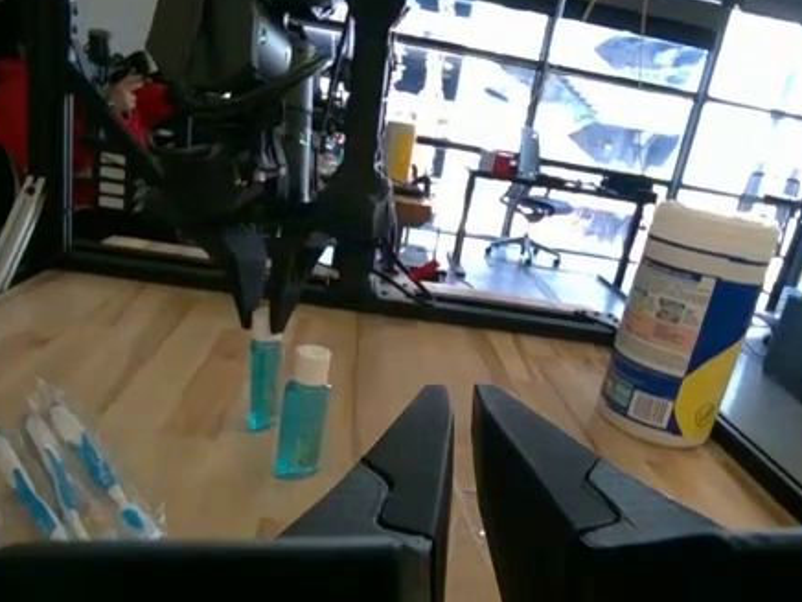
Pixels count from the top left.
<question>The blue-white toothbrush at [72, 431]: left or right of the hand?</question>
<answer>Left.</answer>
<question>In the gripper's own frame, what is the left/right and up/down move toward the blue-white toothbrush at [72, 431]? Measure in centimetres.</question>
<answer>24.1 cm to the left, 15.9 cm down.</answer>
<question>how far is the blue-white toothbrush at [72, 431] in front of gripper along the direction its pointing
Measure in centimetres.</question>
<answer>25.4 cm.</answer>
